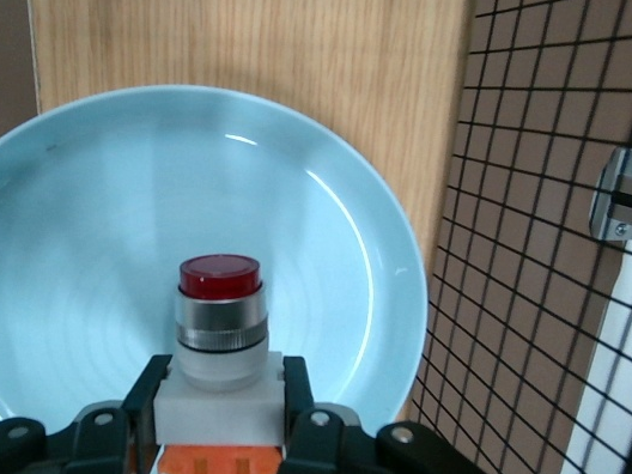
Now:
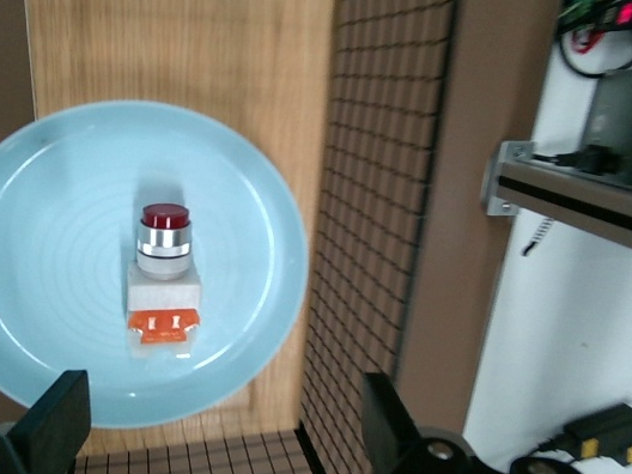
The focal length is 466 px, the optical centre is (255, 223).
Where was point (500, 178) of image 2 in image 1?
[615, 195]
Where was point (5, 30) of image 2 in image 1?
[17, 15]
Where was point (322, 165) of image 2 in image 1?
[444, 182]
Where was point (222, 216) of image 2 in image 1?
[302, 254]
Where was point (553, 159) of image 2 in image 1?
out of view
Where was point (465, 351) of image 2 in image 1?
[560, 402]
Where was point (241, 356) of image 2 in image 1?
hidden
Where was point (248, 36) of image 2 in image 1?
out of view
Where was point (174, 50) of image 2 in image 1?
[241, 13]
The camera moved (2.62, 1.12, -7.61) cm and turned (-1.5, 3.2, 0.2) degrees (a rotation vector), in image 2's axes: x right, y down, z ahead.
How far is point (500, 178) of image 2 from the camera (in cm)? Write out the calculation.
Same point in image 1: (615, 195)
Lens distortion: small
Corrected for the turn = (615, 195) rotated by (1.5, -3.2, -0.2) degrees = (576, 183)
Disparity in x = 576 - 500 = 76 px
Pixels from centre = 576 - 255 = 321 px
Depth = (focal length * move right - pixels from centre * move ahead) / disparity = (466 * 2.62 - 321 * (-7.61)) / 76 = (1220.92 - (-2442.81)) / 76 = 3663.73 / 76 = 48.2 cm
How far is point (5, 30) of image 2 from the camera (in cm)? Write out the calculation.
Same point in image 1: (17, 15)
Lens distortion: small
Corrected for the turn = (17, 15) rotated by (1.5, -3.2, -0.2) degrees = (-21, -6)
Disparity in y = -6 - 30 = -36 px
Pixels from centre = -6 - 223 = -229 px
Depth = (focal length * move down - pixels from centre * move ahead) / disparity = (466 * 1.12 - (-229) * (-7.61)) / (-36) = (521.92 - 1742.69) / (-36) = -1220.77 / (-36) = 33.9 cm
